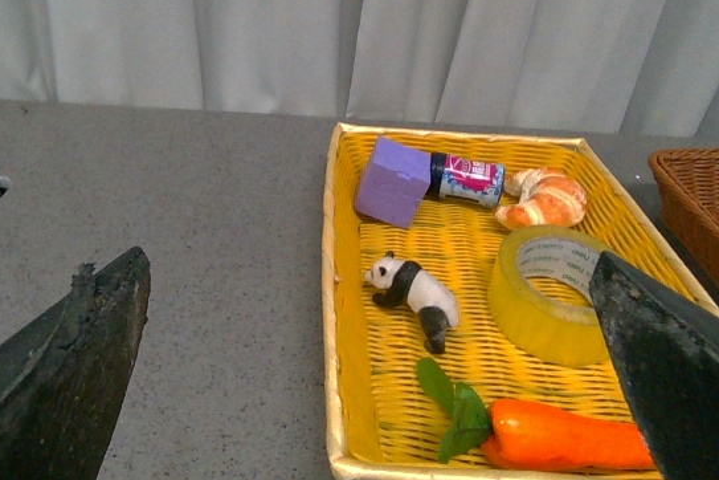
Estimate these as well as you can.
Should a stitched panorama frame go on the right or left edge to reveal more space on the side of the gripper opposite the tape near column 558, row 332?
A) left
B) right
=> A)
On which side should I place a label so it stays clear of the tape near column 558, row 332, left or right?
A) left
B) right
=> A)
